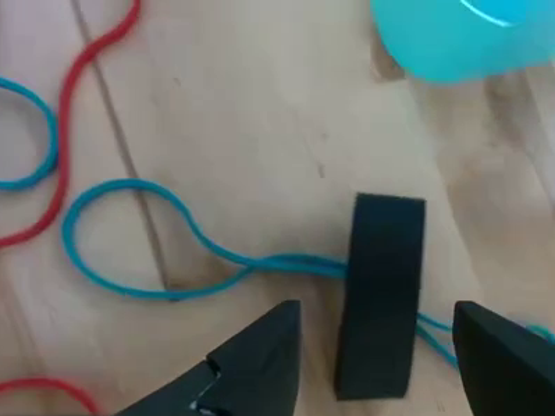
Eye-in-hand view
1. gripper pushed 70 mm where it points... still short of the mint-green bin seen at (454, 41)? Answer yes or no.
No
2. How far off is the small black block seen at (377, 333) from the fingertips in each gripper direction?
That's 2 mm left, 9 mm down and 11 mm forward.
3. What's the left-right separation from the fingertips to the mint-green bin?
Maybe 17 mm right.
